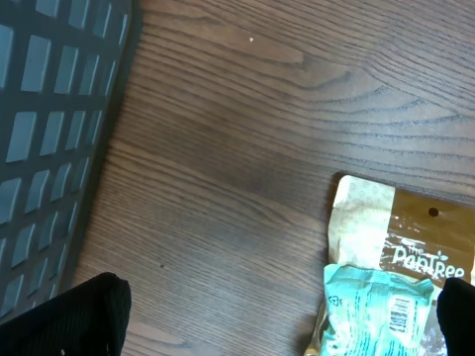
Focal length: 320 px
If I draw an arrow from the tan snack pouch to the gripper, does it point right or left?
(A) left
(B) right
(A) left
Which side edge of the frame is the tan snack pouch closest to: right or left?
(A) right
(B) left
(A) right
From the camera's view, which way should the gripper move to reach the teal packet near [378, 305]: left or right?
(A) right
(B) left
(A) right
